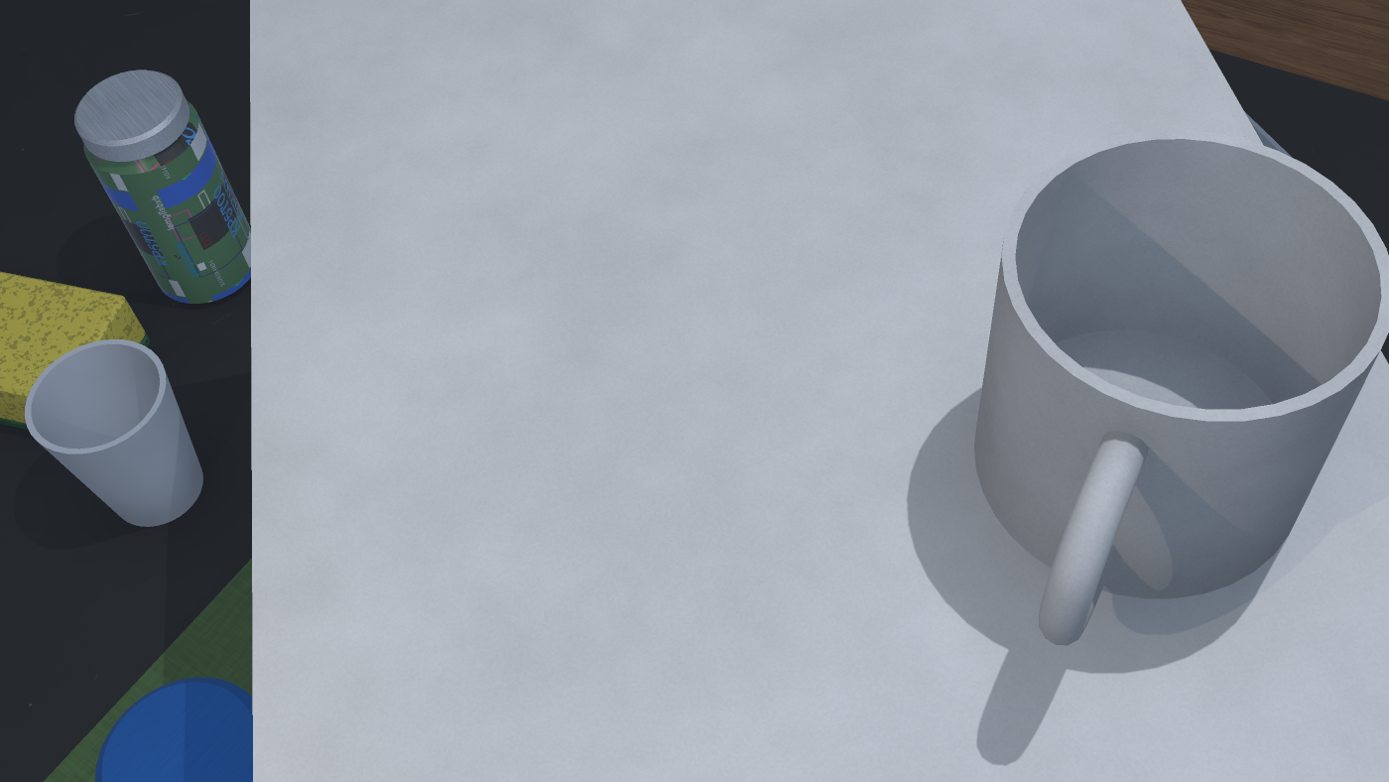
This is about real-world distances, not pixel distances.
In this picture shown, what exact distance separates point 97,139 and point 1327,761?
0.642 meters

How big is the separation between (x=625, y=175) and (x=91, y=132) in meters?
0.411

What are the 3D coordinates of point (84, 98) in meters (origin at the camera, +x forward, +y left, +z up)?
(0.773, 0.314, 0.150)

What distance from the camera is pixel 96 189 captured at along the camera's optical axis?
0.919 metres

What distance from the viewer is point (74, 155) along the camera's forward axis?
93.8 cm

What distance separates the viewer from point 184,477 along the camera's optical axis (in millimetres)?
759

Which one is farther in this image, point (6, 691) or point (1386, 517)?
point (6, 691)

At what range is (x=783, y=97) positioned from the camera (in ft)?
1.578

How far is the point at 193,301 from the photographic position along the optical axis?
33.44 inches

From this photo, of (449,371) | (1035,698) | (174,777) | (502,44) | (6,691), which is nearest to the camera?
(1035,698)

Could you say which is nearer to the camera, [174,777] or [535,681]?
[535,681]

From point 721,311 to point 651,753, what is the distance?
0.134m

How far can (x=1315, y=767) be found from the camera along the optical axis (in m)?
0.342

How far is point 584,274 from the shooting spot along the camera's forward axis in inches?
17.46

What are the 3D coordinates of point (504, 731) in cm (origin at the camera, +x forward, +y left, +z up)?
(36.1, 4.6, -8.2)

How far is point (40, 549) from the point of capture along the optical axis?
76.9 cm

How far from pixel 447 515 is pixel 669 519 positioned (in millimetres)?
59
